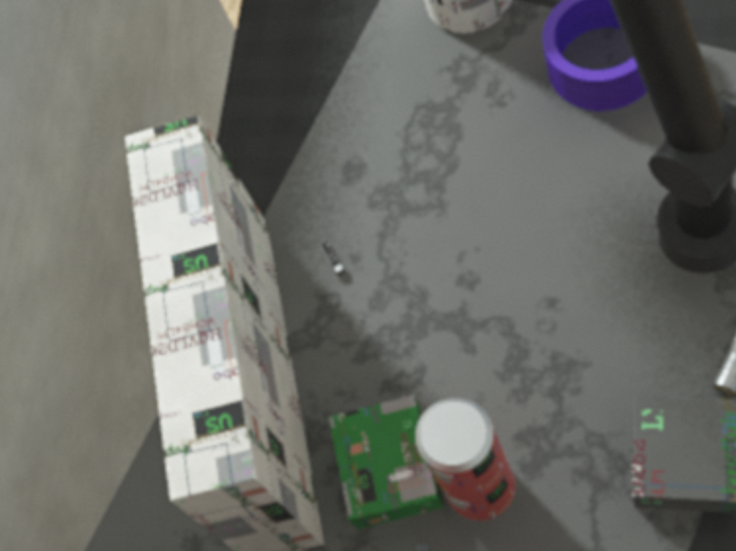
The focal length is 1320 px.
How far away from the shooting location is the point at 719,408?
0.980 meters

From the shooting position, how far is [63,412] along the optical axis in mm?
1280

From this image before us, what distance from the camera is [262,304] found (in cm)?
104.5

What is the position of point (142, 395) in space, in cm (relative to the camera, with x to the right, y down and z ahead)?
(-25.2, 13.4, 146.5)

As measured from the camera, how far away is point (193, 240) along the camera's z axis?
37.60 inches

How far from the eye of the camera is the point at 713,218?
1.004 metres

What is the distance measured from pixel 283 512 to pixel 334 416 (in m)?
0.123

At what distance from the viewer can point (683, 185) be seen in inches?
37.34

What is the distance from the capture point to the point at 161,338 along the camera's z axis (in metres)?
0.926

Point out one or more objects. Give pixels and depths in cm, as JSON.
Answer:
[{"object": "box", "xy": [220, 348], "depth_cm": 91.3}]

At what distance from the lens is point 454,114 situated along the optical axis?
1.171 metres

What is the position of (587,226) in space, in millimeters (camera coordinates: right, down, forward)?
(179, -40, 1097)
